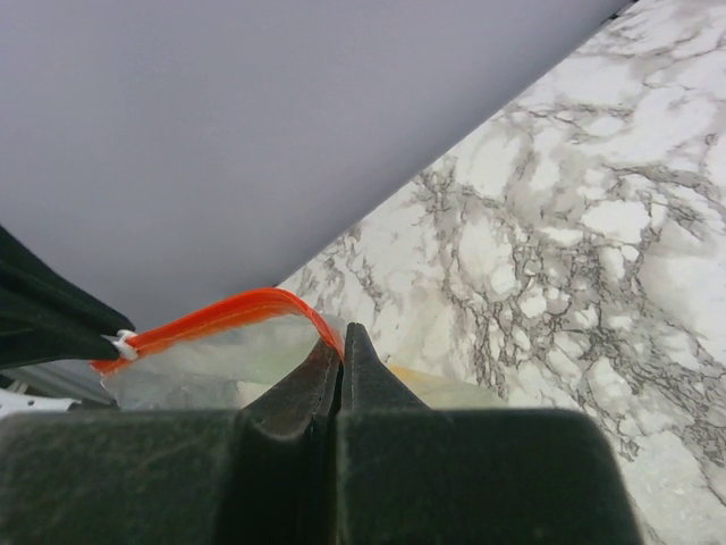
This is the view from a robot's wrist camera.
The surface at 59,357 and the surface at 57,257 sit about fifty-one centimetres from each other.
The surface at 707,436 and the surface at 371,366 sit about twenty-five centimetres from each other.
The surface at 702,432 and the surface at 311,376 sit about twenty-six centimetres from each other.
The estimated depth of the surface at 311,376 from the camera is ten centimetres.
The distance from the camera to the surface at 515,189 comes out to forty-six centimetres.
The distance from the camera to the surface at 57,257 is sixty-four centimetres.
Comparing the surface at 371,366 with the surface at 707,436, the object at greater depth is the surface at 707,436.
